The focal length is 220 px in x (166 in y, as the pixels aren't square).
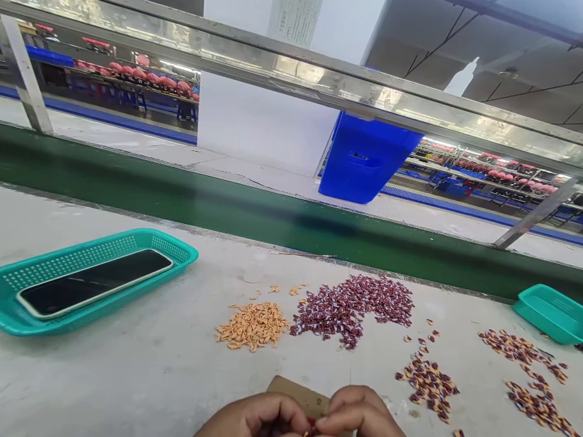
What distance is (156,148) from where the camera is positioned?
107.8 cm

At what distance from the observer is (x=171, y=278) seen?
436mm

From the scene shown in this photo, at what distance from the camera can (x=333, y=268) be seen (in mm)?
524

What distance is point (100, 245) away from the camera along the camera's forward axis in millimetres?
436

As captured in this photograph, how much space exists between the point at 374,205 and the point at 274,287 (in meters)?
0.776

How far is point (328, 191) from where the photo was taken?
0.997 m

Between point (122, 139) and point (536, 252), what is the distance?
2.172 m

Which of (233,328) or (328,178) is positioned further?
(328,178)

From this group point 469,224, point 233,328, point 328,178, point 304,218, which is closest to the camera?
point 233,328

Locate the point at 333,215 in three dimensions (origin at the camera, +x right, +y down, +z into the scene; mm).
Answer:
(167, -15, 834)

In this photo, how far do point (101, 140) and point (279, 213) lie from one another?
88.7cm

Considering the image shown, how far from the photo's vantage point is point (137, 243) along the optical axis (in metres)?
0.476

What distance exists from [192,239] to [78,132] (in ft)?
3.316

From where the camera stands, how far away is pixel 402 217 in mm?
965

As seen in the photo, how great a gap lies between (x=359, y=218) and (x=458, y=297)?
45.9cm

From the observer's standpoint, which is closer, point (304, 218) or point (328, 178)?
point (304, 218)

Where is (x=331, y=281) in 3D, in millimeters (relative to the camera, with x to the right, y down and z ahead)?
(92, 187, 487)

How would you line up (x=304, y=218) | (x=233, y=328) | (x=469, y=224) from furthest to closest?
(x=469, y=224), (x=304, y=218), (x=233, y=328)

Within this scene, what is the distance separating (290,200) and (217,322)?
604 millimetres

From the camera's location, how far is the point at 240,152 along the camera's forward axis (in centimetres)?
128.3

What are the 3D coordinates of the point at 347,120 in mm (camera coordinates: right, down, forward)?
(203, -467, 748)

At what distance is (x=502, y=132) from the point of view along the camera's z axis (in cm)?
31.7

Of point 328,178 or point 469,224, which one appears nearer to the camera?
point 328,178
